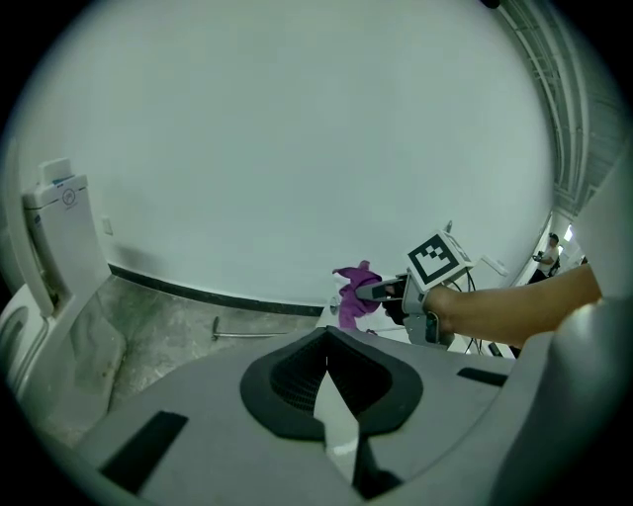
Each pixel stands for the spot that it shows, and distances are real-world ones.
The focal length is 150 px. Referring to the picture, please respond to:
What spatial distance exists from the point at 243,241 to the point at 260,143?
37.8cm

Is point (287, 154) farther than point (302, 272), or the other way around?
point (302, 272)

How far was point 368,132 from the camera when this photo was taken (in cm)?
43.3

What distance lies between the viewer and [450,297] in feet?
0.54

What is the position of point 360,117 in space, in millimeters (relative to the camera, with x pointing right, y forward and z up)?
(130, 401, 467)

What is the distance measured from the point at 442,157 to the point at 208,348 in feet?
4.53

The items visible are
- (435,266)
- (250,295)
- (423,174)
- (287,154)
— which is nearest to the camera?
(435,266)

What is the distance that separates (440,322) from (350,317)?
0.17 meters

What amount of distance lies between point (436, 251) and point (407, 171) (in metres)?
0.53

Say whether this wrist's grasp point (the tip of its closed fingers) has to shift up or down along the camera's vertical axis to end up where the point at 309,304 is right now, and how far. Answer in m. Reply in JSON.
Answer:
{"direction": "down", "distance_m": 0.248}

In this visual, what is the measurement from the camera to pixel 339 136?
43.3 cm

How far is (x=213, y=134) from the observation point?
0.36 meters

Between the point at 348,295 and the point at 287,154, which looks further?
the point at 287,154

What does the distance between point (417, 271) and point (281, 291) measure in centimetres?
69.2

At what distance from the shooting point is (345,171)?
50.0cm

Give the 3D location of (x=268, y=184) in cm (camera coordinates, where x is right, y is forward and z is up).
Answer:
(-19.0, 48.5, 24.3)

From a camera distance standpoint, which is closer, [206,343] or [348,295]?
[348,295]

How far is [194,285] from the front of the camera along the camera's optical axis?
650 mm

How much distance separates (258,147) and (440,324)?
0.64 meters

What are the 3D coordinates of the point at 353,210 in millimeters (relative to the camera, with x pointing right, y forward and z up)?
(125, 585, 169)

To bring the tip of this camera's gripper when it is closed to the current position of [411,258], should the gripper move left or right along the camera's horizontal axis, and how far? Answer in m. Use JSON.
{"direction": "right", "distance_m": 0.115}

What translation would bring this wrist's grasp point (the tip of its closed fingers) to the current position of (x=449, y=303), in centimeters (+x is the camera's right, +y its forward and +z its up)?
(16.6, 5.3, -1.7)

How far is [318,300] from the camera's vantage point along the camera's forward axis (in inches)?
32.85

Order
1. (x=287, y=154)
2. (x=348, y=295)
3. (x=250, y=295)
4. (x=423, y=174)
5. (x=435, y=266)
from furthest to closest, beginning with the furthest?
(x=250, y=295), (x=423, y=174), (x=287, y=154), (x=348, y=295), (x=435, y=266)

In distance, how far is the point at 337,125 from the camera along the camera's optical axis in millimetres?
411

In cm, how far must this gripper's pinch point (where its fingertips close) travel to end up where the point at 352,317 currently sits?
21.8

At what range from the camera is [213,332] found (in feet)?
1.97
